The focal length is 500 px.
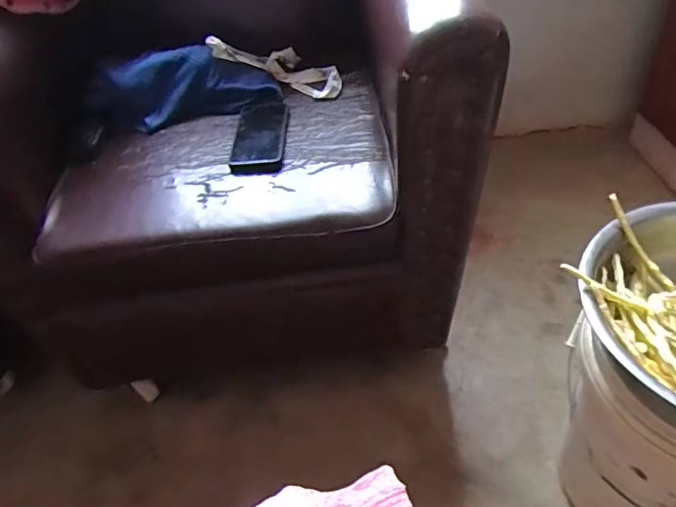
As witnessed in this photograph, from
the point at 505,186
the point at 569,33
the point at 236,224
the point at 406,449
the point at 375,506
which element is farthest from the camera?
the point at 505,186

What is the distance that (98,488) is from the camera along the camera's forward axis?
86.0 cm

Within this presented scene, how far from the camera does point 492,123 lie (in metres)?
0.59

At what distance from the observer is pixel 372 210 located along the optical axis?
673 mm

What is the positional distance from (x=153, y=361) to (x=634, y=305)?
2.634 ft

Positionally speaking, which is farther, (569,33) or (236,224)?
(569,33)

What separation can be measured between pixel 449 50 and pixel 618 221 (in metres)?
0.30

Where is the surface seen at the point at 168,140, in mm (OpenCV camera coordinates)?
(-272, -183, 820)

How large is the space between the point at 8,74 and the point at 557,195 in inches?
52.32

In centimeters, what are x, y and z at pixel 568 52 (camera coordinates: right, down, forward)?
(62.6, -54.6, 132.4)

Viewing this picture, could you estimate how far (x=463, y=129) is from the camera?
578 millimetres

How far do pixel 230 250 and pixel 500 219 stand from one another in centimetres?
66.3

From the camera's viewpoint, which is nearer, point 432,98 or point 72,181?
point 432,98

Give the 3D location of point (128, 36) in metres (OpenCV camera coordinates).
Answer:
(-0.365, -0.379, 0.894)

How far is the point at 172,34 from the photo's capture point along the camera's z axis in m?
0.97

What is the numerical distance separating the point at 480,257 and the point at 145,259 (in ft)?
2.34

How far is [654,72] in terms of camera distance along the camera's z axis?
119.2 cm

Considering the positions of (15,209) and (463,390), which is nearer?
(15,209)

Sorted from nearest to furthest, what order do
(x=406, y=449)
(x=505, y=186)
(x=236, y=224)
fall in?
(x=236, y=224), (x=406, y=449), (x=505, y=186)

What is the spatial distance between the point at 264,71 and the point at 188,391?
2.038ft

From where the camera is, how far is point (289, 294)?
991 mm

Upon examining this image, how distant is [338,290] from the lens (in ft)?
3.12

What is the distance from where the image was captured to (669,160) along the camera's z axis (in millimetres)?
1291
